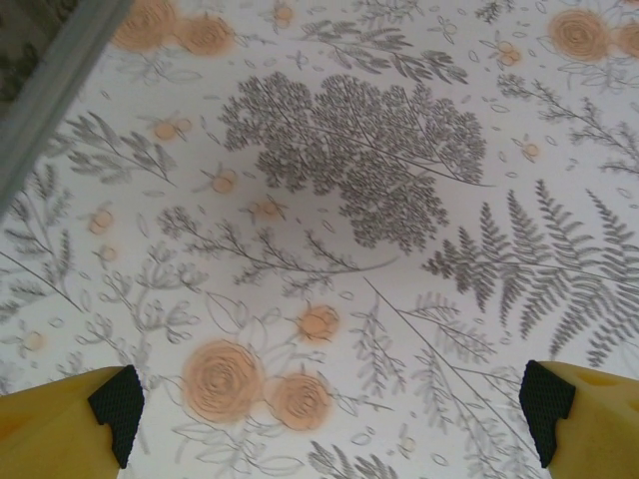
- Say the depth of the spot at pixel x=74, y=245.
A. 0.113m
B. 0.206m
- B. 0.206m
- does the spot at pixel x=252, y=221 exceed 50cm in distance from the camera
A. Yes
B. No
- B. No
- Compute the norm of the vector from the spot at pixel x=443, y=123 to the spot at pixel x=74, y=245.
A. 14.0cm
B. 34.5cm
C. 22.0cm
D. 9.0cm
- C. 22.0cm
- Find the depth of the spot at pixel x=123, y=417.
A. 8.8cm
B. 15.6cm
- A. 8.8cm
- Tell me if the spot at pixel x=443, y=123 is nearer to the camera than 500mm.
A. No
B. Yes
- B. Yes
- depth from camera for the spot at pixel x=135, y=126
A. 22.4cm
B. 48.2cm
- A. 22.4cm
